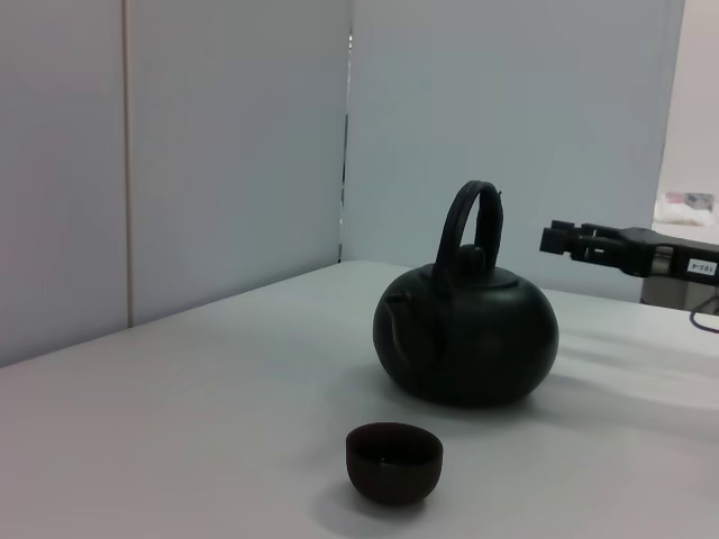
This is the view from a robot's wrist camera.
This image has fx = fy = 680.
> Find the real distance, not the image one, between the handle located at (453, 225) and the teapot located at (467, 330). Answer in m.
0.072m
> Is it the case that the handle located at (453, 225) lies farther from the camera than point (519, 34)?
No
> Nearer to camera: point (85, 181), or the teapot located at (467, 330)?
The teapot located at (467, 330)
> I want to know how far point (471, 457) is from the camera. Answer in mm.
413mm
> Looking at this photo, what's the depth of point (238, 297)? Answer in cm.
76.1cm
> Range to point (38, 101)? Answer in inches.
20.2in
